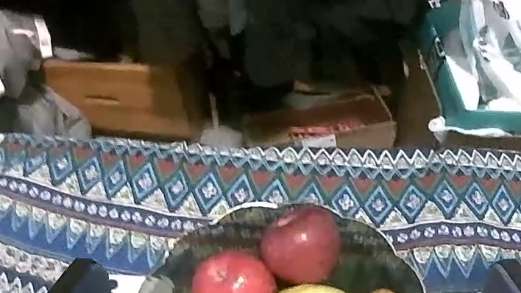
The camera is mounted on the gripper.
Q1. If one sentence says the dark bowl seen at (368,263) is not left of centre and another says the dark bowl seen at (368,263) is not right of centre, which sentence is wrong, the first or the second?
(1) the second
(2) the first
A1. (1)

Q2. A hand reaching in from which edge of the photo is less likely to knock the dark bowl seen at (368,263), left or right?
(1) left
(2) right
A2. (1)

